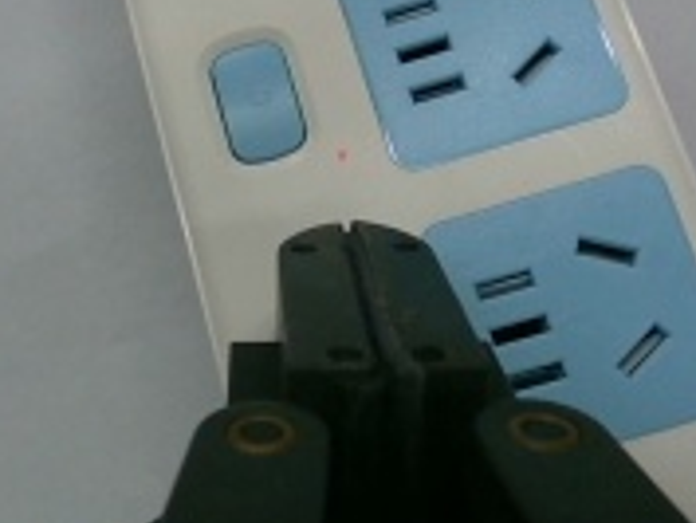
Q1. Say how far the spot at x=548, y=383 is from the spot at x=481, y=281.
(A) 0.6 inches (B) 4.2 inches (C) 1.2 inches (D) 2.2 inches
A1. (A)

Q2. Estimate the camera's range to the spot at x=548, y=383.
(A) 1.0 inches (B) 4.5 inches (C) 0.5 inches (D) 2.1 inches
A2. (B)

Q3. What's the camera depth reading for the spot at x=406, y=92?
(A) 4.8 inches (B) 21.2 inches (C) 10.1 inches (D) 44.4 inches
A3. (A)

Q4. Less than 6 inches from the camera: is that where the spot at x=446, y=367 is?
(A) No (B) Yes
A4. (B)

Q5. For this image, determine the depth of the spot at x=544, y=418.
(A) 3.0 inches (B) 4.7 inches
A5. (A)

